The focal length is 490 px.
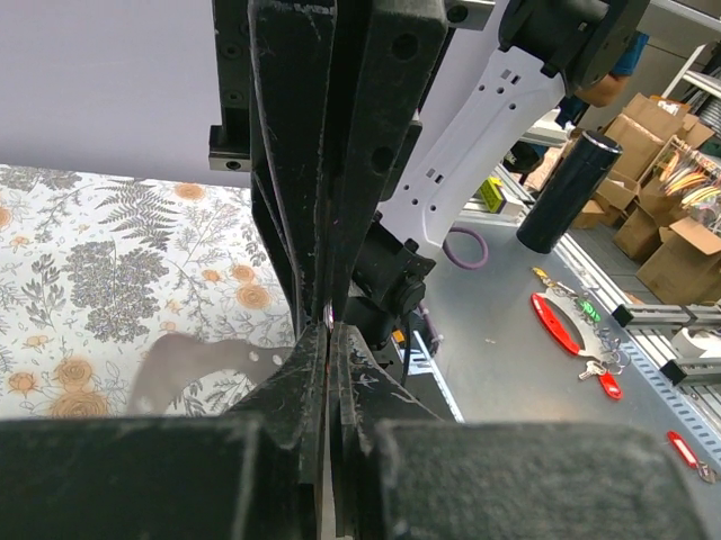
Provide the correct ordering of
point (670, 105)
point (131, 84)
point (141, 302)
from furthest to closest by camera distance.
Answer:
point (670, 105)
point (131, 84)
point (141, 302)

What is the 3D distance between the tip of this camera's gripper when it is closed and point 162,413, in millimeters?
332

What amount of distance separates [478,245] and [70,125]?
628 mm

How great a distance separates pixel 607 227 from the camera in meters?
3.393

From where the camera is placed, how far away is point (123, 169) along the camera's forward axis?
67.6cm

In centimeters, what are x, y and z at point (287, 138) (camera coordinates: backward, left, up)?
(-13.6, 2.1, 3.7)

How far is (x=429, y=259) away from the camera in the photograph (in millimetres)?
470

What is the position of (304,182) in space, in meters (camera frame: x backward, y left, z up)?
(-0.145, 0.017, 0.026)

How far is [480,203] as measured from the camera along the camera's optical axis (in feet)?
3.152

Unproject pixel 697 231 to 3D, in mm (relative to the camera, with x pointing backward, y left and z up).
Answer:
(-2691, -1836, 211)

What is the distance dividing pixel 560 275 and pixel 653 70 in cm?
395.3

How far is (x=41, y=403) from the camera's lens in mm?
387

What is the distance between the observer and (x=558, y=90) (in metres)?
0.417

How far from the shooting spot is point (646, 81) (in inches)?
154.54

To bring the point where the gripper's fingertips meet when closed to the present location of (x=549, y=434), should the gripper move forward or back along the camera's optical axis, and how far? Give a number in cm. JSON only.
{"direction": "back", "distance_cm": 11.6}

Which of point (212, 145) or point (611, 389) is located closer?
point (212, 145)

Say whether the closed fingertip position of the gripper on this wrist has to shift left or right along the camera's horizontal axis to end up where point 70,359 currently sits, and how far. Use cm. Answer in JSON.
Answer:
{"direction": "left", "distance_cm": 25.4}

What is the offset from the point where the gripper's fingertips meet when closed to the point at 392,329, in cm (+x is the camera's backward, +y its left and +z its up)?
(-39.7, -4.4, -4.6)

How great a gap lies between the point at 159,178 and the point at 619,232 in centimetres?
322.1

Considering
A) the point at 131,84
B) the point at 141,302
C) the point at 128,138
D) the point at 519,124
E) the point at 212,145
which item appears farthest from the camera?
the point at 128,138

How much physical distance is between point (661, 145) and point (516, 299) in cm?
323.0

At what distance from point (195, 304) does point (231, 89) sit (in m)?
0.407

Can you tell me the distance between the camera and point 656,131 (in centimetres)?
341.8

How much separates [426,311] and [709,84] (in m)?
4.279

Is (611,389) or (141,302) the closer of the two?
(141,302)

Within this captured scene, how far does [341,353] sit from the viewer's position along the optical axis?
0.112 metres

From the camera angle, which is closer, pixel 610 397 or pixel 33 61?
pixel 33 61
